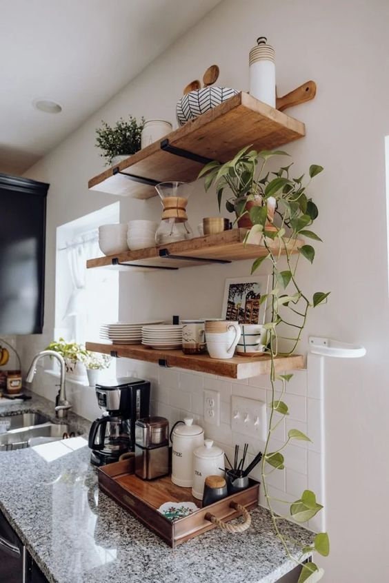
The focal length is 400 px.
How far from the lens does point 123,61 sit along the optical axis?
6.05 ft

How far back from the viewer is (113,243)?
1465 mm

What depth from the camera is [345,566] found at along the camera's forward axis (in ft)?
3.32

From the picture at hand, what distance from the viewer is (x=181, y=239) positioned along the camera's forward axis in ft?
4.12

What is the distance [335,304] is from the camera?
41.8 inches

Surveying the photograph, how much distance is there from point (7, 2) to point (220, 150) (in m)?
1.05

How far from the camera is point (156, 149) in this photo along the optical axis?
4.02 ft

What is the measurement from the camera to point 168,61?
5.72 feet

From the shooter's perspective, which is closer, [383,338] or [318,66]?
[383,338]

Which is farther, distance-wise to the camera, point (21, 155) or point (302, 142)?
point (21, 155)

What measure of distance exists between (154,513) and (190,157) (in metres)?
1.04

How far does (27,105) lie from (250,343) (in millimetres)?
2011

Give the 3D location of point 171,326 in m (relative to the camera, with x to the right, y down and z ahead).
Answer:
(-0.08, 0.11, 1.33)

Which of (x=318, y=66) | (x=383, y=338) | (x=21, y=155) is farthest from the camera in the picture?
(x=21, y=155)

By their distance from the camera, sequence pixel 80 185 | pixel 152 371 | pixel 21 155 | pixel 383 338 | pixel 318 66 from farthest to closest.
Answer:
pixel 21 155 > pixel 80 185 > pixel 152 371 > pixel 318 66 > pixel 383 338

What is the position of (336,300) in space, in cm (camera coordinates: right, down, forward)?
(37, 2, 106)

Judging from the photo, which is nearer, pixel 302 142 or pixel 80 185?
pixel 302 142

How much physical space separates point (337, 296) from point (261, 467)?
57cm

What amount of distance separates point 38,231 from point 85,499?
2211 mm

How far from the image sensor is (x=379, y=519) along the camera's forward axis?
95 centimetres

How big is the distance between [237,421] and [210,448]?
0.43 ft

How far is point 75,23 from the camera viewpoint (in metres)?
1.62

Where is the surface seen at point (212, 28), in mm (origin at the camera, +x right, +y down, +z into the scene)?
(66, -991, 1519)
